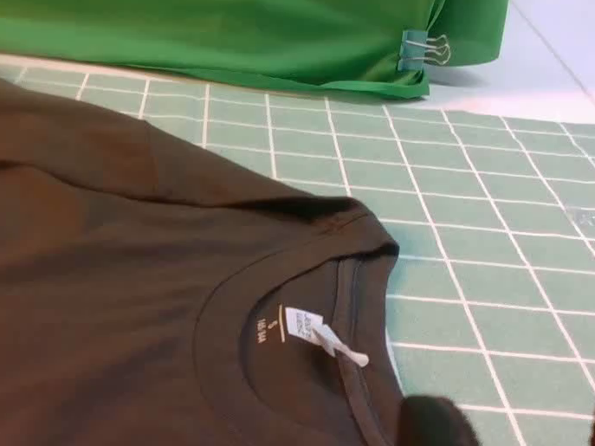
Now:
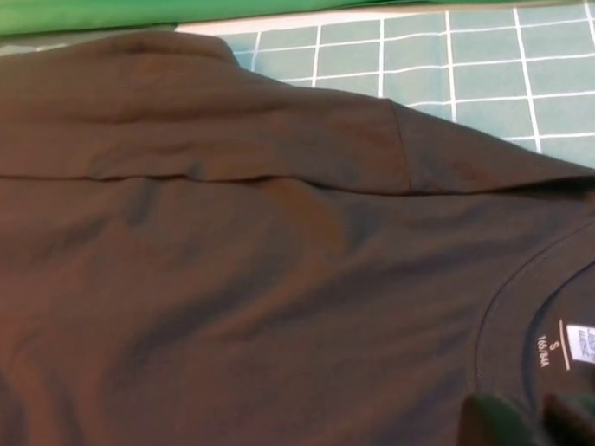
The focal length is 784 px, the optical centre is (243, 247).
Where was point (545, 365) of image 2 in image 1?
[262, 340]
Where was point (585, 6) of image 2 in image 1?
[325, 102]
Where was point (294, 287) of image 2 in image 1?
[13, 254]
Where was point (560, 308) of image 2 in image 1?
[282, 298]
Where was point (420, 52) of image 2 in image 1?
[179, 107]
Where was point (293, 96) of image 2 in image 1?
[48, 103]
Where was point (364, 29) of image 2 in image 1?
[130, 83]
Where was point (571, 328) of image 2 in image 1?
[289, 311]
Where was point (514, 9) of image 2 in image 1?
[266, 94]
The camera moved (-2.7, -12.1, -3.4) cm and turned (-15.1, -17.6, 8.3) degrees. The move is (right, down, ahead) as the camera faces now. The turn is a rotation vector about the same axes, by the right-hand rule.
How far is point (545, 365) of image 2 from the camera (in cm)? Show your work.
Same point in image 1: (262, 340)
Lens distortion: small
Corrected for the turn = (262, 340) rotated by (15.1, 17.6, -8.3) degrees = (513, 108)
Parallax in y = 108 - 365 = -257 px
Pixels from centre = 108 - 247 = -139 px
Depth = (focal length * move down - pixels from centre * move ahead) / parallax = (784 * (-12.1) - (-139) * (-3.4)) / (-257) = (-9486.4 - 472.6) / (-257) = -9959 / (-257) = 38.8 cm
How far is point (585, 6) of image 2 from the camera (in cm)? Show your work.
Same point in image 1: (325, 102)
Lens distortion: small
Corrected for the turn = (325, 102) rotated by (15.1, 17.6, -8.3) degrees = (563, -185)
Parallax in y = -185 - 6 = -191 px
Pixels from centre = -185 - 247 = -432 px
Depth = (focal length * move down - pixels from centre * move ahead) / parallax = (784 * (-12.1) - (-432) * (-3.4)) / (-191) = (-9486.4 - 1468.8) / (-191) = -10955.2 / (-191) = 57.4 cm
